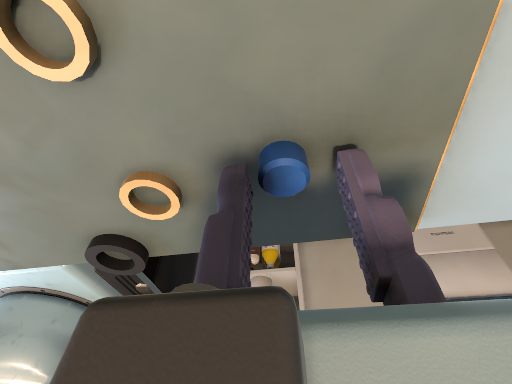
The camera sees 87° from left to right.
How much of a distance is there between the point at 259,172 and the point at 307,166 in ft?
0.07

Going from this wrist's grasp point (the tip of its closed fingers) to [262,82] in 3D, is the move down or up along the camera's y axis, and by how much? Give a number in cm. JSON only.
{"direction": "up", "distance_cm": 3.3}

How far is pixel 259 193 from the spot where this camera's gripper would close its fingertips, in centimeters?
2.1

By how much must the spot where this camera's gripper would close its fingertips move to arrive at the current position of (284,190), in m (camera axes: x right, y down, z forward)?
(0.014, 0.006, -0.002)

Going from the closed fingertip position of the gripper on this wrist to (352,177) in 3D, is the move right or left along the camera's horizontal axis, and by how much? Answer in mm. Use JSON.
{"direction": "right", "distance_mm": 36}

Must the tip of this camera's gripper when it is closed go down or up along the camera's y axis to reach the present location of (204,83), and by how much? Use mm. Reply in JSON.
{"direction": "up", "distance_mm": 32}

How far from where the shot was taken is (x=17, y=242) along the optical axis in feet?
0.56

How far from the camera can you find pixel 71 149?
120 mm

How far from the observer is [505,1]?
0.09 metres

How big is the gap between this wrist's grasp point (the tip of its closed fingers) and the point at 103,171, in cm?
7.1

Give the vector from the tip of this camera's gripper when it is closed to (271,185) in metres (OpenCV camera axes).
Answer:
(0.009, 0.004, -0.004)

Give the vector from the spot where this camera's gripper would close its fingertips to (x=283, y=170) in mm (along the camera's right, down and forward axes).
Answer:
(13, -2, -10)

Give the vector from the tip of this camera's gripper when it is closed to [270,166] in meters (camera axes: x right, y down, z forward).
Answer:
(0.008, -0.003, -0.011)

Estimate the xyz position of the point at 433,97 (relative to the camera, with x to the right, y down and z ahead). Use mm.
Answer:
(66, -35, 101)

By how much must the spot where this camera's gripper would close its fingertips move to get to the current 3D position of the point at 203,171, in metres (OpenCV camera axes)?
(-0.023, -0.003, 0.009)

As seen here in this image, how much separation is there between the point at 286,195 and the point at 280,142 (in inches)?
0.90

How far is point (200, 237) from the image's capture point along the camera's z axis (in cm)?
16.5

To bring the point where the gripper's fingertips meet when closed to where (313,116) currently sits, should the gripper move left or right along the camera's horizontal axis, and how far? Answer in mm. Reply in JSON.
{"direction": "right", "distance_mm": 25}

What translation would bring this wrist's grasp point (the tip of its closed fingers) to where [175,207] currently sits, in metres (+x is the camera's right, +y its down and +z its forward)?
(-0.039, 0.015, 0.018)
